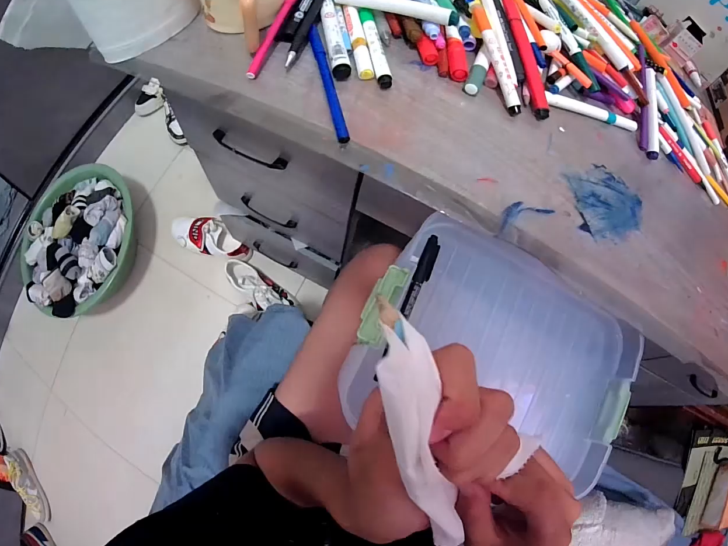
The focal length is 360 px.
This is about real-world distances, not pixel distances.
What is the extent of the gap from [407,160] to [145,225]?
1.042 meters

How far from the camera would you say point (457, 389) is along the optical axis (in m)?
0.129

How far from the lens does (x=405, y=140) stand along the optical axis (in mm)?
250

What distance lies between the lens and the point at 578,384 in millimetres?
316

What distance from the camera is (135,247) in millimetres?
975

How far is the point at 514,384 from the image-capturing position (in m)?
0.304

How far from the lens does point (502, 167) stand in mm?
256

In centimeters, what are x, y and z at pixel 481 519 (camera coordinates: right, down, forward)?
(6.4, 13.9, 15.9)

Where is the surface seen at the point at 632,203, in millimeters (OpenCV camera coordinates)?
(259, -66, 271)

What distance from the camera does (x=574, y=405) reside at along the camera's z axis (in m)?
0.308

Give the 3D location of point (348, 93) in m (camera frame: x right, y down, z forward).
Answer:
(-0.013, -0.140, 0.257)

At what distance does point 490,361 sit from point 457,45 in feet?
0.962

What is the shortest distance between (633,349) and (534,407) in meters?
0.159

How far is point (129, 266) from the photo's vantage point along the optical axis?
0.980m

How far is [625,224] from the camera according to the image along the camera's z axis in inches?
10.30
